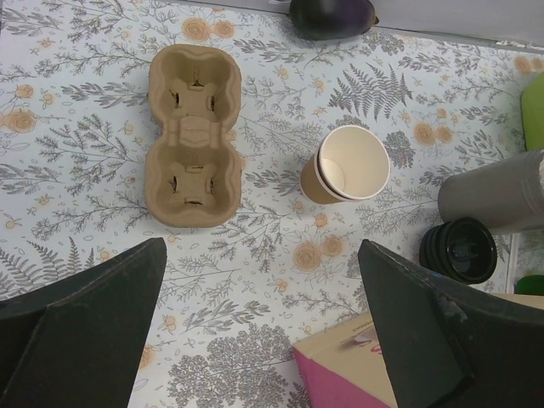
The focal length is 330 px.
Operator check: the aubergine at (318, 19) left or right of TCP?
right
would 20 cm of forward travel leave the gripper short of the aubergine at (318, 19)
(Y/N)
Y
